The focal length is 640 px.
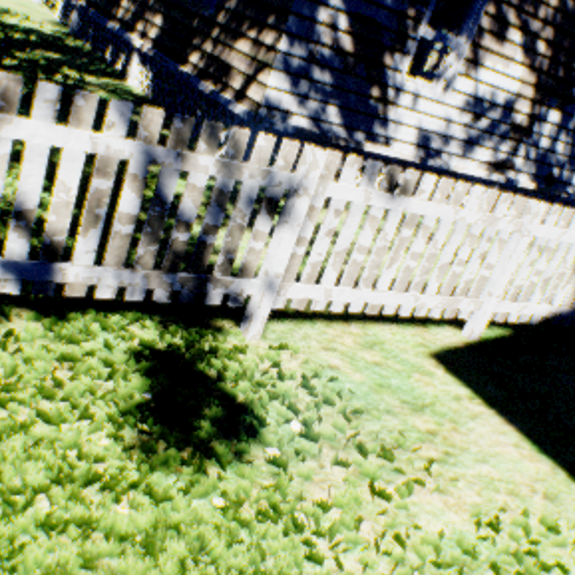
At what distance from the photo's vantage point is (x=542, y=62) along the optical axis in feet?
33.9

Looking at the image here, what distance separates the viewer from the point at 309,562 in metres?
2.94

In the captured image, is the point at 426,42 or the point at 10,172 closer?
the point at 10,172

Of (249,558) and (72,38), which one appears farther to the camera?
(72,38)

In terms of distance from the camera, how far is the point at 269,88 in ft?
26.8

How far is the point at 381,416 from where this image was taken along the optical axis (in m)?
4.23

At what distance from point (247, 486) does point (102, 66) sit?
1200 centimetres

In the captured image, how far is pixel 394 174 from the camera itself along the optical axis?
4657 millimetres

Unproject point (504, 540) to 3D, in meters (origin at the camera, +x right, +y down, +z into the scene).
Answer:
(1.18, 1.37, 3.54)

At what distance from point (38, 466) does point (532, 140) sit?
10.5 meters

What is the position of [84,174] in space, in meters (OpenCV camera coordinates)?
(-2.11, -1.19, 6.56)

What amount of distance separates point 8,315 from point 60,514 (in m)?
1.57

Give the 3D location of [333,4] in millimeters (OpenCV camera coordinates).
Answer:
(582, -3619, 8010)

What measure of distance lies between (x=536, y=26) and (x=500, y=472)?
323 inches

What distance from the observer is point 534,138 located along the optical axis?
36.6ft

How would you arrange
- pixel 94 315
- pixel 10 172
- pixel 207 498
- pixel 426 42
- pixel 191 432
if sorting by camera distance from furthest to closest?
pixel 426 42
pixel 10 172
pixel 94 315
pixel 191 432
pixel 207 498

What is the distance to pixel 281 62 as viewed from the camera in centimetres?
806

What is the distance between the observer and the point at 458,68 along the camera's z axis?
31.2 feet

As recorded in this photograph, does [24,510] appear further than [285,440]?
No

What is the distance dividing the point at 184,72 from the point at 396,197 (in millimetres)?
6377

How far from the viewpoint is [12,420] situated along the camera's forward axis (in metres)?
3.01

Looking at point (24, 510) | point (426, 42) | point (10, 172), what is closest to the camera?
point (24, 510)

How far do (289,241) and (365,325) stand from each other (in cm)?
150
